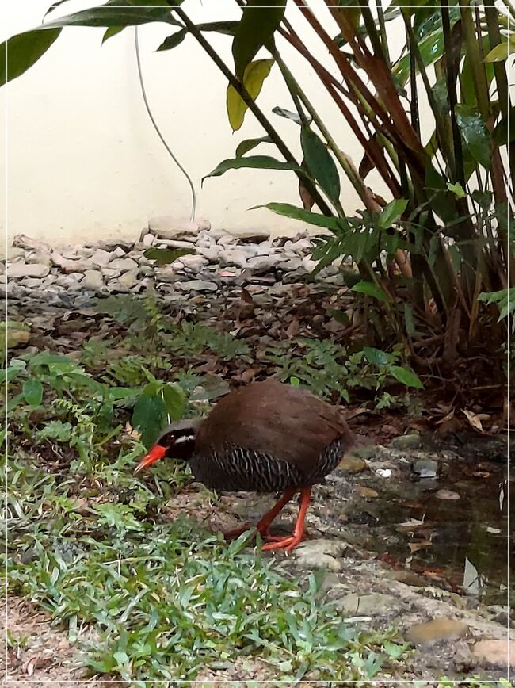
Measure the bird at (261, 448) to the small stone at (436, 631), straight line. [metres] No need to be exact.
0.4

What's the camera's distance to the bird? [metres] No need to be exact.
1.7

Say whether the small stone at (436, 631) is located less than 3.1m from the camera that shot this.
Yes.

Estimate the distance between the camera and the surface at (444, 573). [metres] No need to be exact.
1.6

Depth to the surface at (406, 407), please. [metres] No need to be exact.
1.7

